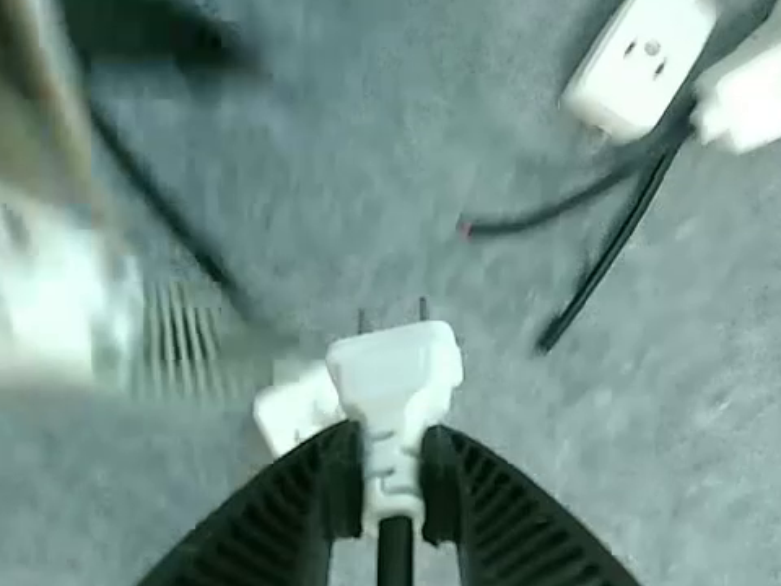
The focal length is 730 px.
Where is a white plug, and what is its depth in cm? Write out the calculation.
Location: (637, 64)
Edge pixels: (608, 24), (687, 75)
Apparent size = √((687 - 608)² + (75 - 24)²) = 94 px
Actual size ≈ 3.0 cm
Distance = focal length · actual size / apparent size = 730 · 3.0 / 94 = 23.3 cm
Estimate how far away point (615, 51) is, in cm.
23.3
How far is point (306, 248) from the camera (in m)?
0.24
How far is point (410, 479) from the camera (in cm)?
12.0
